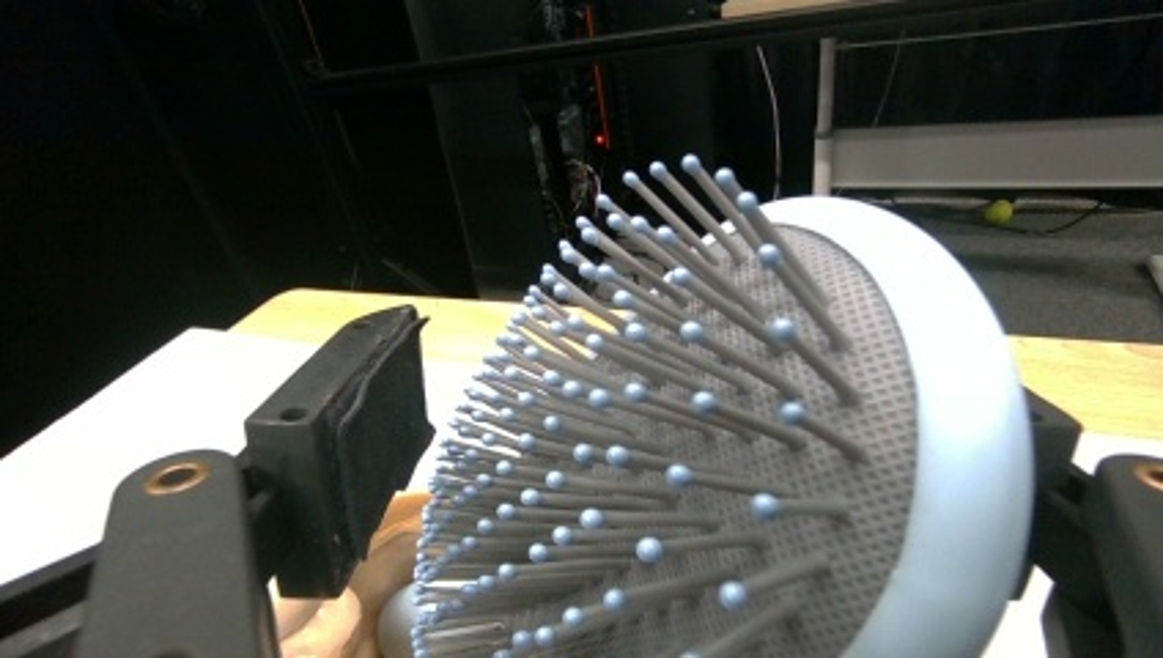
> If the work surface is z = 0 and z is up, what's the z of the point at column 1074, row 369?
Approx. 0.000 m.
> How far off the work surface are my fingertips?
Approx. 0.160 m.
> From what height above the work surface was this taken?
Approx. 0.228 m.
